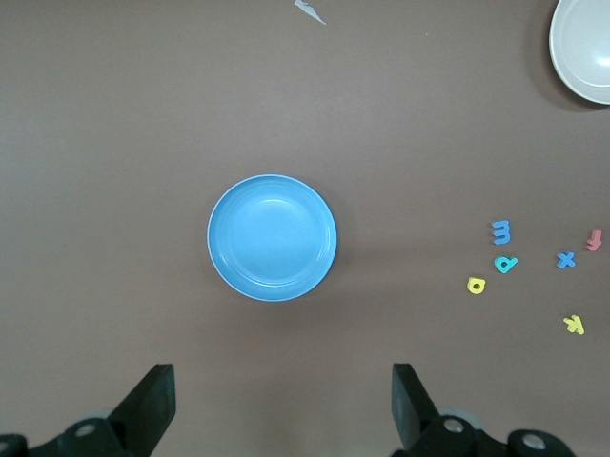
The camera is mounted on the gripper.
Relative to where the gripper currently aims, the blue plate at pixel (272, 230) lies 46 millimeters to the left and 28 millimeters up.
The axial distance from the jaws to the blue plate at pixel (272, 230) is 420 millimeters.
